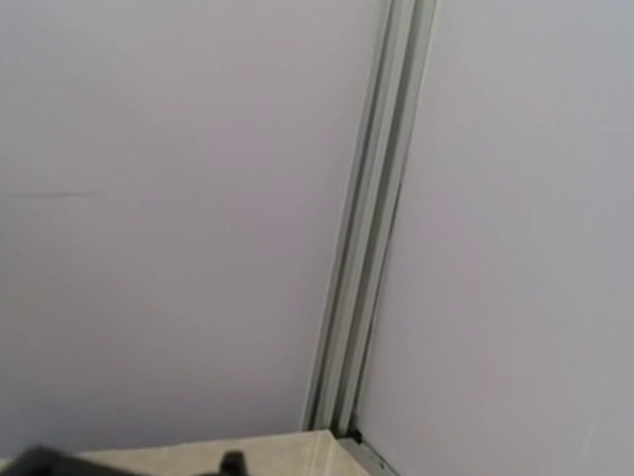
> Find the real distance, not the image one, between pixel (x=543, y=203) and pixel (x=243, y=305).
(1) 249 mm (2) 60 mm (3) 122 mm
(1)
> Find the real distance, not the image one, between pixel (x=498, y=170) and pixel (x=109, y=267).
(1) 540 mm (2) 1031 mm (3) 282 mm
(3)
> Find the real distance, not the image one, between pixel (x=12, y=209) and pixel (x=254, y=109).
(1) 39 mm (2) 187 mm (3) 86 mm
(2)
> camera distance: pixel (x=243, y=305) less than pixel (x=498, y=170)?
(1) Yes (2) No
(2)
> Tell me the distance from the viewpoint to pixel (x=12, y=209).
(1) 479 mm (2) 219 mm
(1)
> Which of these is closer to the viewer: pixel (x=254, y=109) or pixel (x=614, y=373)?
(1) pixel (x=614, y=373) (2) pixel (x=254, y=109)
(1)
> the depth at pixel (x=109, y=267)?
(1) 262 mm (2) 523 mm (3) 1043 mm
(2)
